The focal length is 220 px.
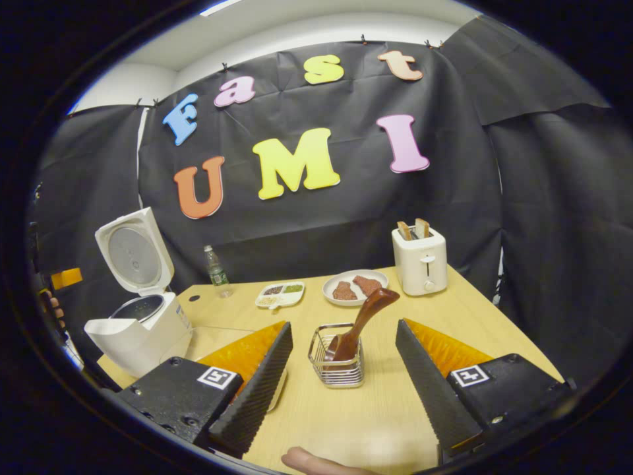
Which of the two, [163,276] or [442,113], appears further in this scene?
[442,113]

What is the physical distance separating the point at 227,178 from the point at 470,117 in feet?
3.854

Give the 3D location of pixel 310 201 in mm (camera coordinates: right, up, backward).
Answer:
(-28, 170, -883)

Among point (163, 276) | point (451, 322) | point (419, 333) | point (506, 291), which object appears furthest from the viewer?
point (506, 291)

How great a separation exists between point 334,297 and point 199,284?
0.732 meters

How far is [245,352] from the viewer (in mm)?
97

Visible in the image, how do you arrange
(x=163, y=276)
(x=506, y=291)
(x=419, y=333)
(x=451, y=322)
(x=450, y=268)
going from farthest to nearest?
(x=506, y=291) → (x=450, y=268) → (x=163, y=276) → (x=451, y=322) → (x=419, y=333)

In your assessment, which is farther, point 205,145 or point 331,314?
point 205,145

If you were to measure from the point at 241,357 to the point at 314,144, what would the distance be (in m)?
0.905

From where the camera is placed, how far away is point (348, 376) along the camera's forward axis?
0.880 ft

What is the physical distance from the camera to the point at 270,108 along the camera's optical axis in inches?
31.39

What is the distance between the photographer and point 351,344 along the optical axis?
278 mm

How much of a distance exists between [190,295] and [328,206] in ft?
2.522

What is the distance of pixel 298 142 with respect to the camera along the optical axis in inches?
32.96

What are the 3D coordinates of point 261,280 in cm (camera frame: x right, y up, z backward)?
(-26.4, -22.8, -96.5)

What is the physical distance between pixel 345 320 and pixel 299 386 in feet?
0.788

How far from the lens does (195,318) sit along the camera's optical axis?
23.48 inches

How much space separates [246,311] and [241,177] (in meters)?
0.632

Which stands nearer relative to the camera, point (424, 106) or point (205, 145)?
point (424, 106)

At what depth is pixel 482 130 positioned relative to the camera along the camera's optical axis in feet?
2.048

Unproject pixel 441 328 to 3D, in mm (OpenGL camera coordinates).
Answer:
(262, -223, -357)

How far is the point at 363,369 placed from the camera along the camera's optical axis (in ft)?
0.978

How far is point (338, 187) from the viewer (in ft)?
2.813
